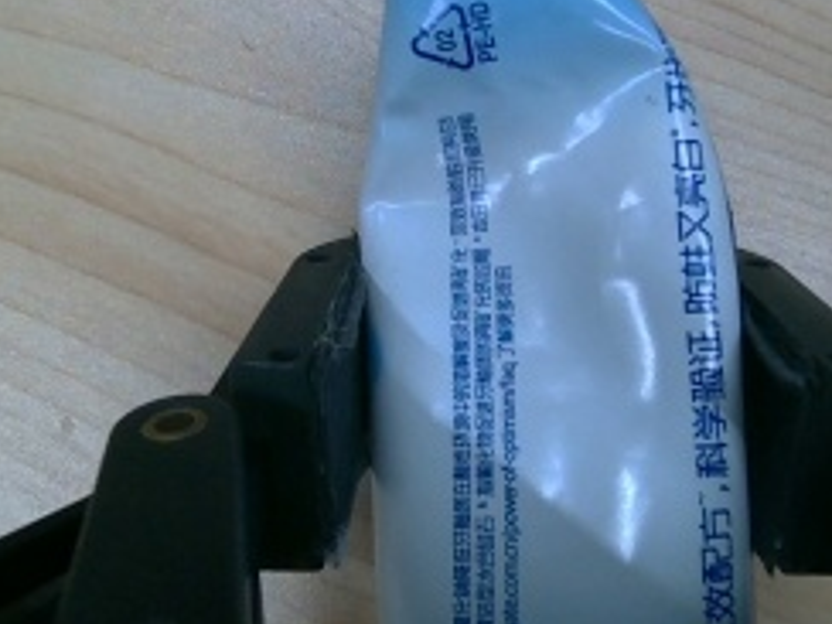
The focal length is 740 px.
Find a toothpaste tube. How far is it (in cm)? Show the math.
Pixel: (564, 564)
Edge pixels: (371, 280), (732, 263)
Apparent size = √((732 − 371)² + (280 − 263)²) = 361 px
Real size ≈ 3.5 cm
Distance = focal length × real size / apparent size = 740 × 3.5 / 361 = 7.2 cm
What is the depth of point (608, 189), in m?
0.07
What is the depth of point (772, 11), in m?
0.12
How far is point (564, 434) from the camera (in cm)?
7.7
